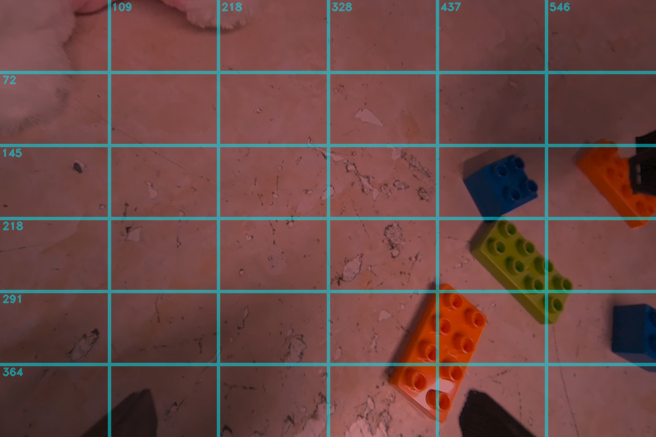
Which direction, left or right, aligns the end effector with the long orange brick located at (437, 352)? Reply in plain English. Right!
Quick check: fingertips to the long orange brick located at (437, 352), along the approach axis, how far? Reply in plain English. The long orange brick located at (437, 352) is 6.7cm ahead.
